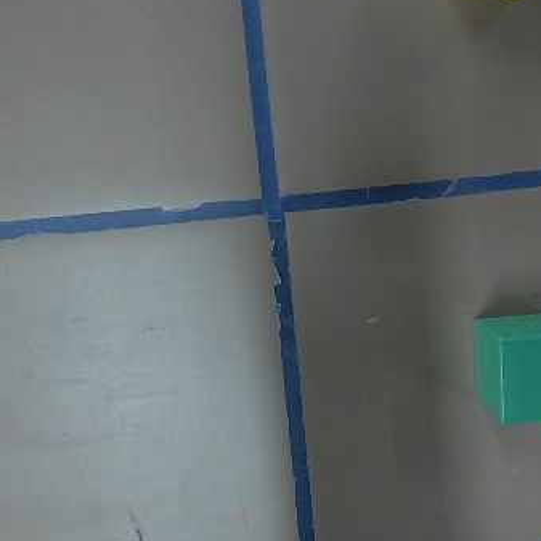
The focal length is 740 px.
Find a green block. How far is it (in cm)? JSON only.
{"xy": [528, 357], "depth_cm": 40.2}
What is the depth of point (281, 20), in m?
0.41
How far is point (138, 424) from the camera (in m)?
0.45
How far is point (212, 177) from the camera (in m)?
0.42
